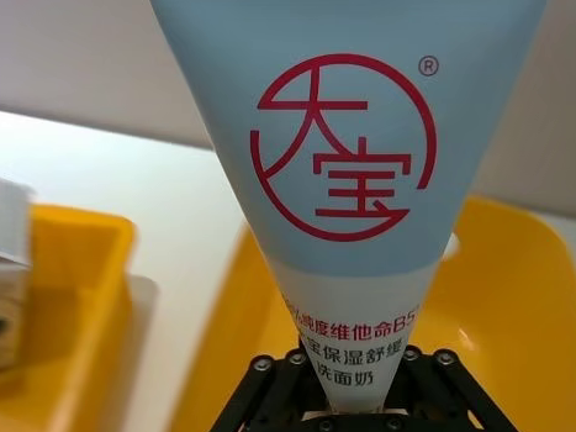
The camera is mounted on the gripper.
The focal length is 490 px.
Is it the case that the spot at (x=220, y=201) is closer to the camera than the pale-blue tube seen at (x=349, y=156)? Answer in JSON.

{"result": false}

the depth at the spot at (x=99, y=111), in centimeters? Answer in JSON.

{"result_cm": 49.3}

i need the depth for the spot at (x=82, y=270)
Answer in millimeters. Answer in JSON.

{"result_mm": 351}

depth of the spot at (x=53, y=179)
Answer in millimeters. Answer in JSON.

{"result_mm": 438}

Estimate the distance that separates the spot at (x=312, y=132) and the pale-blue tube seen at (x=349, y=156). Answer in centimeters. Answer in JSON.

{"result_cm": 0.8}

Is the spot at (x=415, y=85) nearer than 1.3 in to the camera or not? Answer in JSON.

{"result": false}

